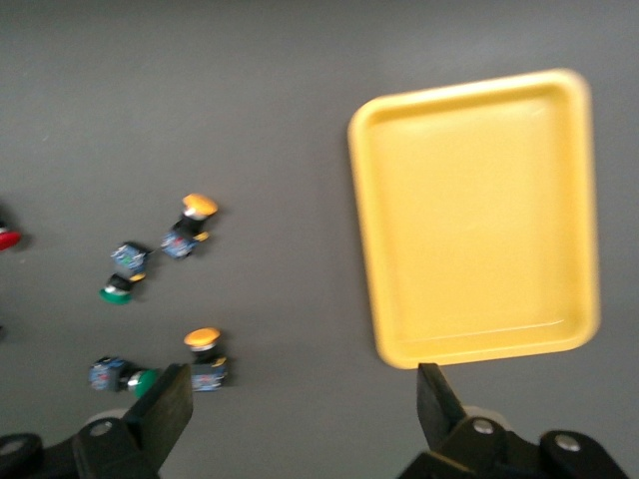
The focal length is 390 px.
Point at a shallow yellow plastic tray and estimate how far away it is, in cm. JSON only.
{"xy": [473, 172], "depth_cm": 47.3}
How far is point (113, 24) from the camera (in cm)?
47.5
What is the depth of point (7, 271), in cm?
53.8
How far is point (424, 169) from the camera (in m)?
0.476
